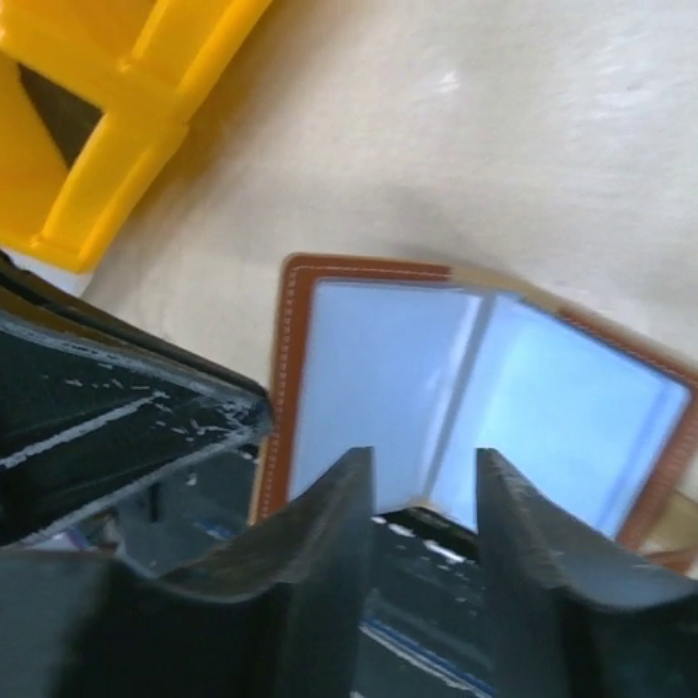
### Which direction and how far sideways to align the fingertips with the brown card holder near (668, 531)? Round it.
right 0.08 m

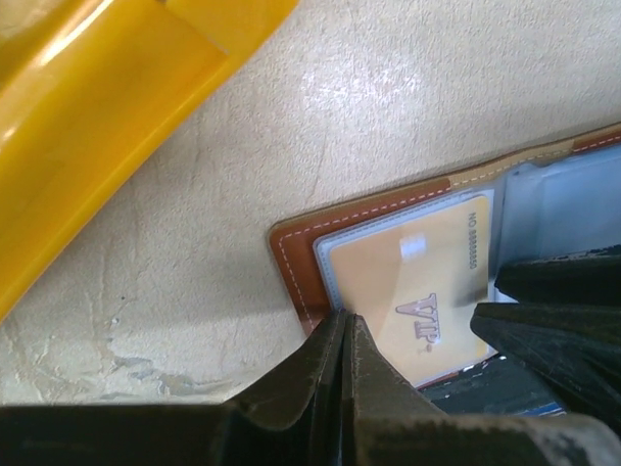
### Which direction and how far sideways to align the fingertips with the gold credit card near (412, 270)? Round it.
right 0.02 m

